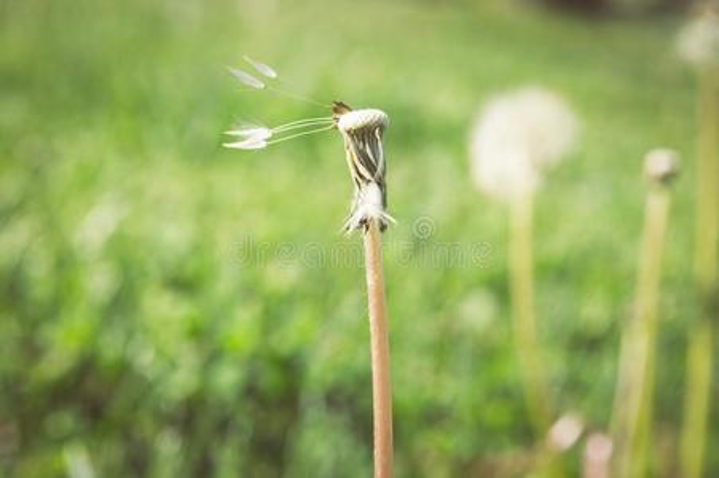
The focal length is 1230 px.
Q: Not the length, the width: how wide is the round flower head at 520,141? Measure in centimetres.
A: About 4.8 centimetres.
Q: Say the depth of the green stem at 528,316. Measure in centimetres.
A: 42.9 centimetres, roughly.
